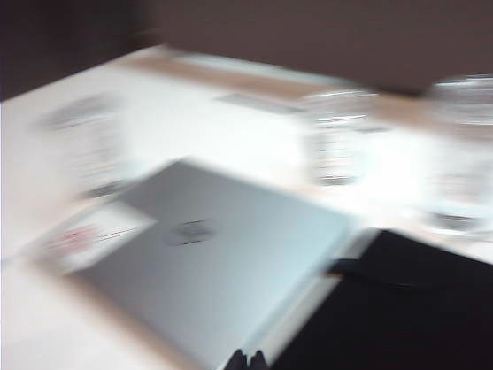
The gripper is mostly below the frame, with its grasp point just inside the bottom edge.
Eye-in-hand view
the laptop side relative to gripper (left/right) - Left.
